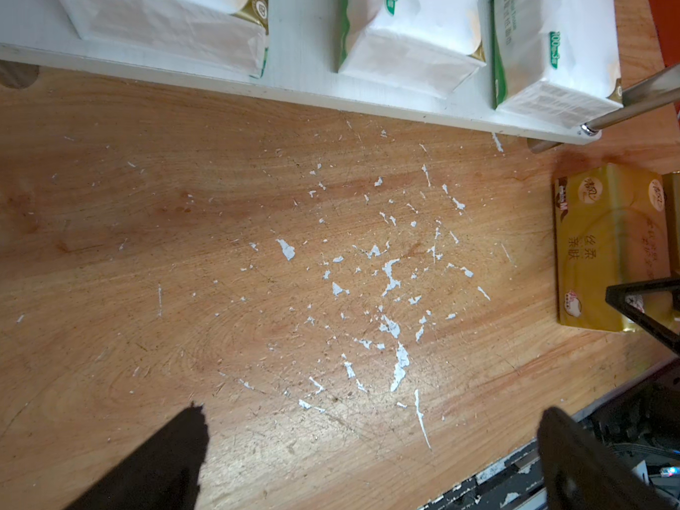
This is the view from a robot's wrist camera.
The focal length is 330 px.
The camera is separated from pixel (73, 149) by 23.5 centimetres.
The distance separating pixel (73, 149) and pixel (561, 134) is roughly 39.6 centimetres.
The z-distance from the camera to pixel (36, 332) is 22.5 centimetres.
